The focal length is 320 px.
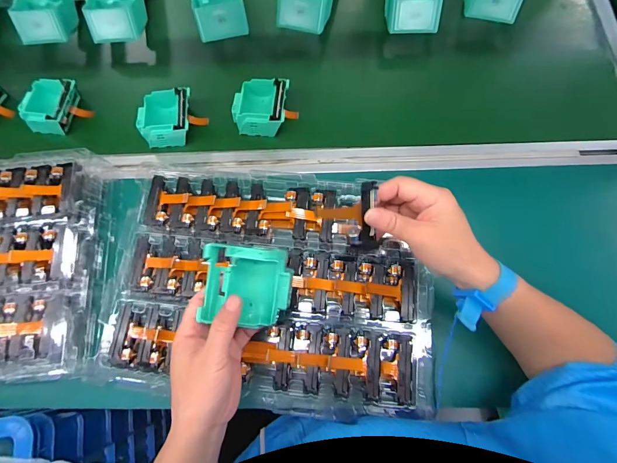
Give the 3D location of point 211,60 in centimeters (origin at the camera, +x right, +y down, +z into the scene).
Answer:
(-16.6, -29.3, 55.7)

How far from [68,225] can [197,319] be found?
0.234 m

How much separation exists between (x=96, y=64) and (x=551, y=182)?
0.838 metres

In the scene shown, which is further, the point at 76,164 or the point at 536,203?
the point at 536,203

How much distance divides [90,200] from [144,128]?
12.6 centimetres

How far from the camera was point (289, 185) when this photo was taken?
0.418 meters

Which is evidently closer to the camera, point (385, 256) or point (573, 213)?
point (385, 256)

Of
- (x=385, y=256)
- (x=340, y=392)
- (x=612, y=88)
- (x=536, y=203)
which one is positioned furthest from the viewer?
(x=536, y=203)

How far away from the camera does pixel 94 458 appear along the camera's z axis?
0.444 meters

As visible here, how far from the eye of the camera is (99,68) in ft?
1.799

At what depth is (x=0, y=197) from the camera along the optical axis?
400 mm

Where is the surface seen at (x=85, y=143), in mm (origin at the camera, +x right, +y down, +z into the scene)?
(-350, -138, 510)

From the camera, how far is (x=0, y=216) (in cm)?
40.1

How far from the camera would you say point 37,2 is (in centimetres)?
56.2

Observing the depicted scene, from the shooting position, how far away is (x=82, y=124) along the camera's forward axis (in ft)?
1.681

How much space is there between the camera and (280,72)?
1.748ft

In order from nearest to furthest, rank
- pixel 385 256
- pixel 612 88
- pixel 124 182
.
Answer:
pixel 385 256 → pixel 124 182 → pixel 612 88

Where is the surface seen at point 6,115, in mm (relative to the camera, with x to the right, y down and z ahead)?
(-487, -187, 523)

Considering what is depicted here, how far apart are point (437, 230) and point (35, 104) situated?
594 millimetres

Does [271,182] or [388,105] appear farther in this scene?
[388,105]

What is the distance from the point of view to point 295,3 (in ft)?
1.673

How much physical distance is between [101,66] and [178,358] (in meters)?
0.529

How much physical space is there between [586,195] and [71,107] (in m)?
0.844
